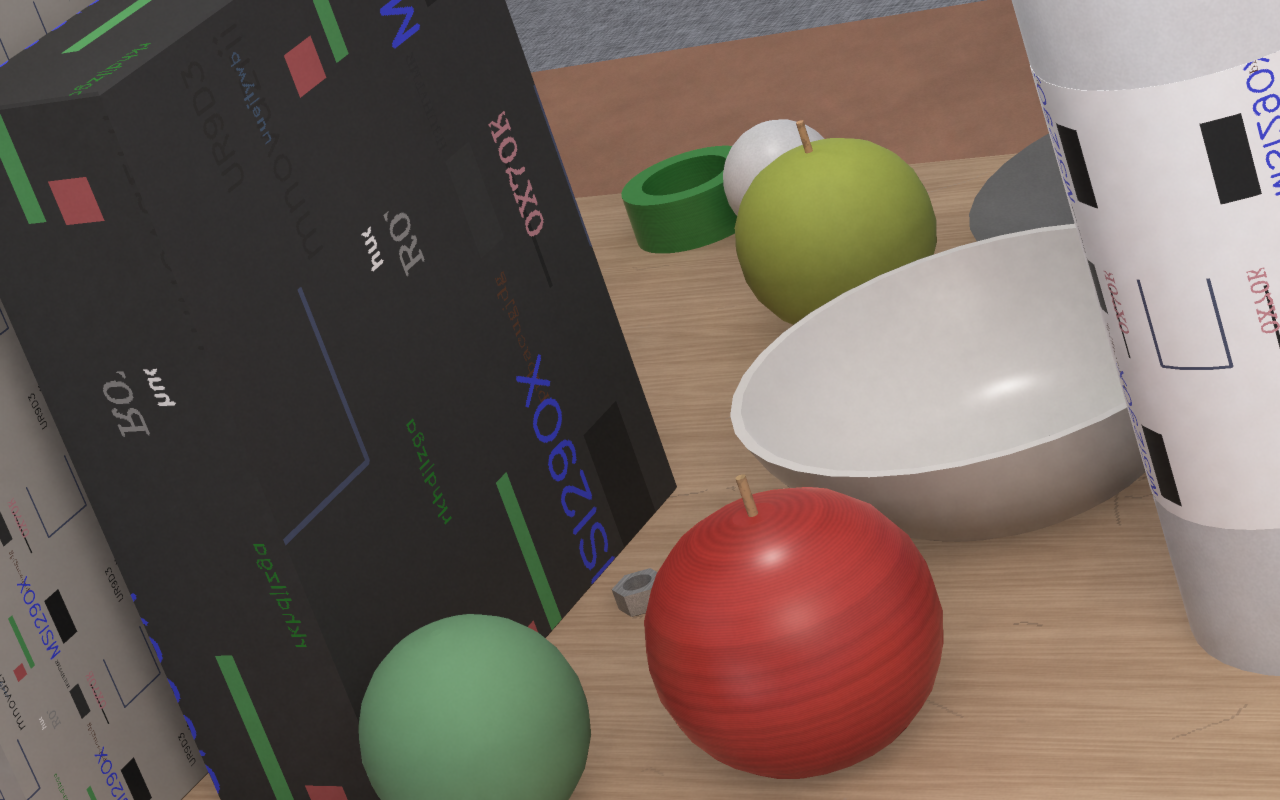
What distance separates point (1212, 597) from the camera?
Looks like 72.7 cm.
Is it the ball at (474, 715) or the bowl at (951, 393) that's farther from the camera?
The bowl is the farther one.
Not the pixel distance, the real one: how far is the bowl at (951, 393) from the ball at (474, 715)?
21.7 cm or so.
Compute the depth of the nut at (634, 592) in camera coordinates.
Looks like 85.2 cm.
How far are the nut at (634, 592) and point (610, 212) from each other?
It comes to 32.3 cm.
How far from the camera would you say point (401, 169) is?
I'd estimate 81.4 cm.
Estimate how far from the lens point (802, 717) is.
The depth is 71.6 cm.
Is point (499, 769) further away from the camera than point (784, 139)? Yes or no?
no
